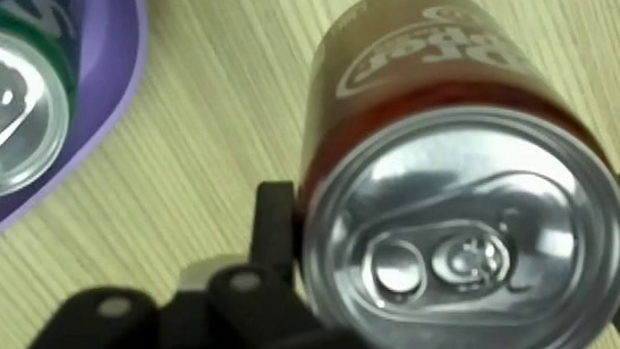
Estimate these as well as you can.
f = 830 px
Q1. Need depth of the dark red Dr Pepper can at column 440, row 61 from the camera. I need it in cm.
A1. 14.7 centimeters

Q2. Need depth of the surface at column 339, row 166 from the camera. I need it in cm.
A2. 13.5 centimeters

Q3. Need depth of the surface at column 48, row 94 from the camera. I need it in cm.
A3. 22.3 centimeters

